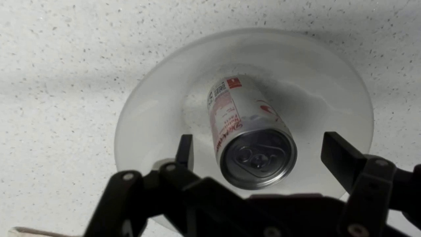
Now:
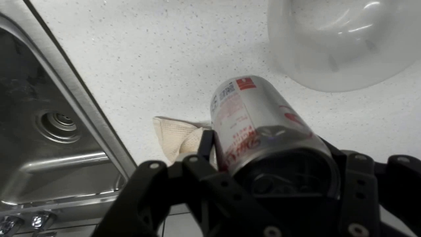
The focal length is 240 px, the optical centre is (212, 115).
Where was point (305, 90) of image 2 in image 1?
hidden
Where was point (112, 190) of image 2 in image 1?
out of view
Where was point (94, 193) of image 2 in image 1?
out of view
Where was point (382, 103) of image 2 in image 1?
hidden
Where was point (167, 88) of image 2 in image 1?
[29, 195]
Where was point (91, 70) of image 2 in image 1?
out of view
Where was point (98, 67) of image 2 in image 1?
out of view
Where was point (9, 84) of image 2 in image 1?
out of view
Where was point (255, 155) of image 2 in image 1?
moved
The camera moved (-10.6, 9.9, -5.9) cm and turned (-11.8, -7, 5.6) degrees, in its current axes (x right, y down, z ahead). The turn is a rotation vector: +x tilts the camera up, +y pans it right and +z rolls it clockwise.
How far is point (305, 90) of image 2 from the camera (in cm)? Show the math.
In image 1: hidden, so can't triangulate
Depth ≈ 41.1 cm
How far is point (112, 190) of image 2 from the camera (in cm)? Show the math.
In image 1: out of view, so can't triangulate
Depth ≈ 62.3 cm
